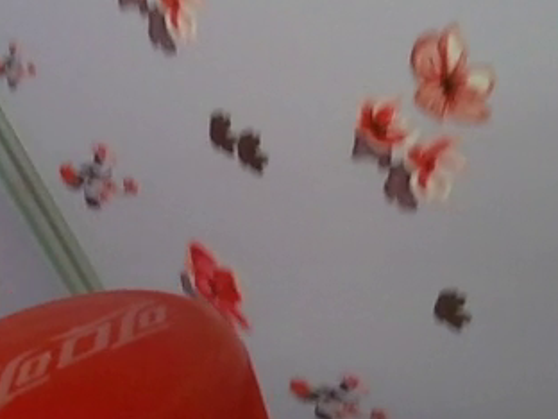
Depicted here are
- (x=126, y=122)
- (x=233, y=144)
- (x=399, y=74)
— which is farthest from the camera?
(x=126, y=122)

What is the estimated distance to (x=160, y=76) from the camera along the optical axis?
62.5cm

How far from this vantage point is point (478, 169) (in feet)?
1.680

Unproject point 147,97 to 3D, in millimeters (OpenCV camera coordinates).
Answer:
(-124, -104, 647)

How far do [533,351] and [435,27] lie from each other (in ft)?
0.893

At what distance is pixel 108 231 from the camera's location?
79.8cm

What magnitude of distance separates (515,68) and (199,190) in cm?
32.3

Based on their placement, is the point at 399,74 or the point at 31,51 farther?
the point at 31,51

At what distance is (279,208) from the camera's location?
636mm

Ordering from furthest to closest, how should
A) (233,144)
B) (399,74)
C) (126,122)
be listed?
(126,122)
(233,144)
(399,74)

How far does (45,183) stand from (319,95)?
40.9cm

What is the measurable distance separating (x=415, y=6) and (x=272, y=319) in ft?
1.200

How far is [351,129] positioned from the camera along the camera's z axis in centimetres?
55.0

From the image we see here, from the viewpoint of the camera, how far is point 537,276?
0.532m

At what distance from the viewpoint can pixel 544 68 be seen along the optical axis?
45.2cm

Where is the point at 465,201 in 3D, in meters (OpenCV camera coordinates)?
(0.137, -0.006, 0.531)

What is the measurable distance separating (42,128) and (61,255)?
164 mm

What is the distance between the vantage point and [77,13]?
2.093 feet

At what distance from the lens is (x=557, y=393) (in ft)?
1.901

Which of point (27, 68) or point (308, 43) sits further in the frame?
point (27, 68)

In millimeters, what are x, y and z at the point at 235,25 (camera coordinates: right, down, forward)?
(-36, -145, 555)

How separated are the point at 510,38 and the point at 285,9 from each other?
6.41 inches
